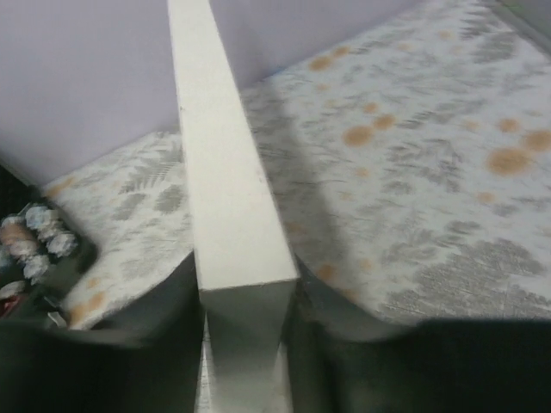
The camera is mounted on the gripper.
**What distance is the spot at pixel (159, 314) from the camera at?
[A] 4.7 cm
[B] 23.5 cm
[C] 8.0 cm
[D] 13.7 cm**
[C]

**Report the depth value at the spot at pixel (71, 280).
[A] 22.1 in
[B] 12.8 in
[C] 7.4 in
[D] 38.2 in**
[A]

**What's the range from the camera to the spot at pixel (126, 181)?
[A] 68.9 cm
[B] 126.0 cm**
[A]

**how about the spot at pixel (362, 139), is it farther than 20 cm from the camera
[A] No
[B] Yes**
[B]

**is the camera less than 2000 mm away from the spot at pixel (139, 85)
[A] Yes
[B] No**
[A]

